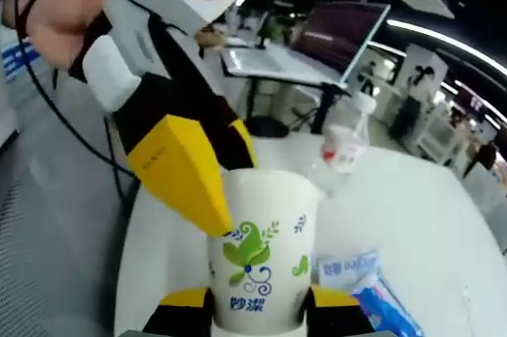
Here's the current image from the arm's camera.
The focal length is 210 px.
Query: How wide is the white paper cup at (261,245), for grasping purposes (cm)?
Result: about 5.3 cm
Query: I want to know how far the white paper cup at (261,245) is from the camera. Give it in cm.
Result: about 9.0 cm
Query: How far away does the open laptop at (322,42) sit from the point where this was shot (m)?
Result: about 0.420 m
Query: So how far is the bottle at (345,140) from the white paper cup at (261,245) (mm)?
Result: about 222 mm
